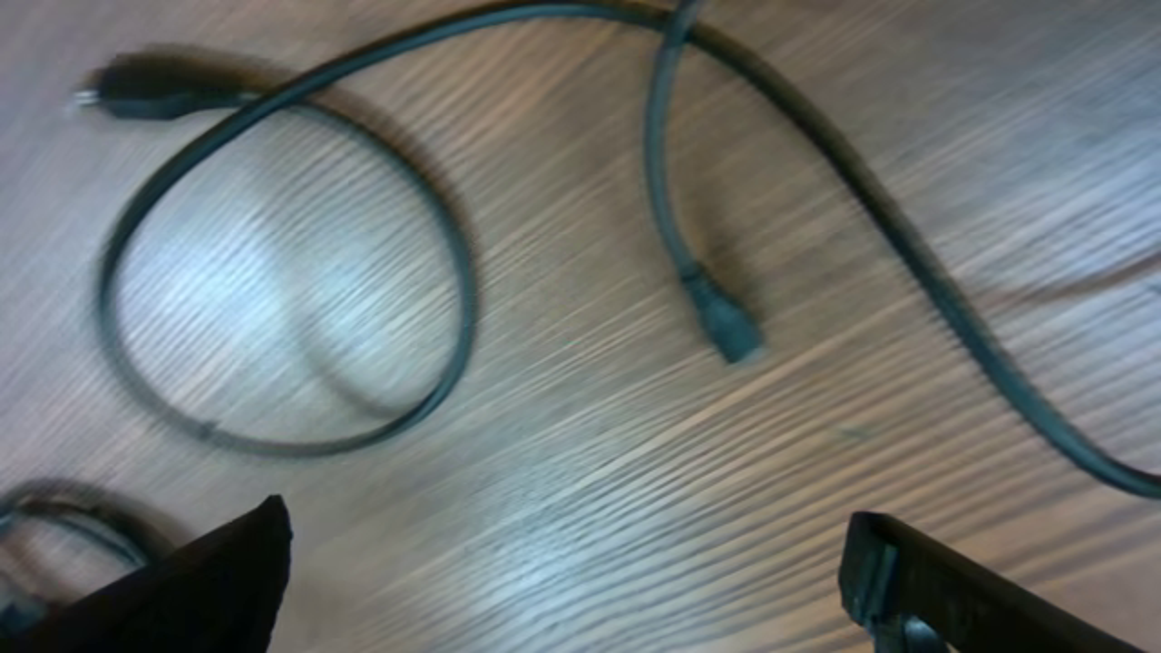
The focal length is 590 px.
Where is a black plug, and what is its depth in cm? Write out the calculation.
Position in the image: (728, 323)
Endpoints: (690, 275), (753, 357)
Span in the image = √((753 − 690)² + (357 − 275)²) = 103 px
True span ≈ 3.7 cm
Depth = focal length × true span / span in the image = 590 × 3.7 / 103 = 21.2 cm
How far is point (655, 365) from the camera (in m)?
0.214
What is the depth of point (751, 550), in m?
0.243
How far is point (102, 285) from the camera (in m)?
0.230
